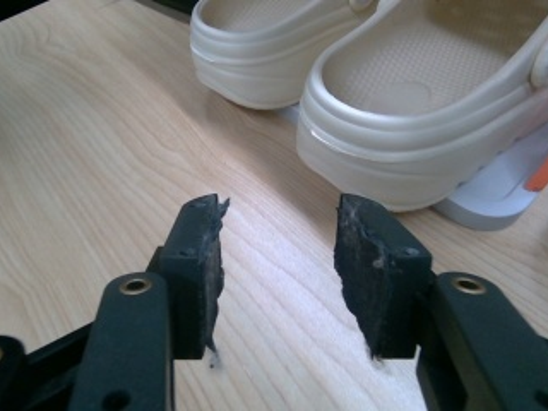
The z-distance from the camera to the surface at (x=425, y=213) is 0.202 m.
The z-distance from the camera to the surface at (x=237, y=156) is 0.237 m.
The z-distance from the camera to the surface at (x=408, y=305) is 0.076 m.
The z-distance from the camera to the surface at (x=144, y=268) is 0.195 m.
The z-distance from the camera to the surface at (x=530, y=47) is 0.159 m.
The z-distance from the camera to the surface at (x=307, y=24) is 0.209 m.
